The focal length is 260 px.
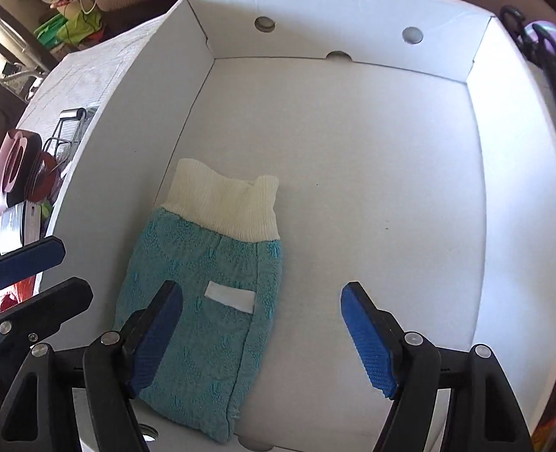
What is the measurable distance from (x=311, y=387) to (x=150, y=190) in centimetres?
21.7

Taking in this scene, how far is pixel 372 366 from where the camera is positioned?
8.0cm

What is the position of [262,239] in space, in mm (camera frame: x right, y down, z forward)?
(-11, 10, 189)

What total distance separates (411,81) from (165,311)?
0.953 ft

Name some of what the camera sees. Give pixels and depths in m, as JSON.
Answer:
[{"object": "mitt", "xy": [202, 317], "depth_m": 0.183}]

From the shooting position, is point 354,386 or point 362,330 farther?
point 354,386

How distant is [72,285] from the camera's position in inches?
3.52

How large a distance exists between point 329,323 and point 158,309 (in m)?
0.134

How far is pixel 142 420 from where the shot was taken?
146 mm

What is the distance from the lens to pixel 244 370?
0.173m

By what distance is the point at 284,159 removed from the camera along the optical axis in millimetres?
224

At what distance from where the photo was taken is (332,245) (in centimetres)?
19.9

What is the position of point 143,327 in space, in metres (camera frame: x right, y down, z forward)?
(-0.045, 0.035, 0.077)

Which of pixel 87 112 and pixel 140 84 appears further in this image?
pixel 87 112

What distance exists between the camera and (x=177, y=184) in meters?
0.202

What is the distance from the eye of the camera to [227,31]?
0.228 m

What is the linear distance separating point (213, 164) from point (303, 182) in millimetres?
84

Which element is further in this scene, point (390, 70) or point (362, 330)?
point (390, 70)
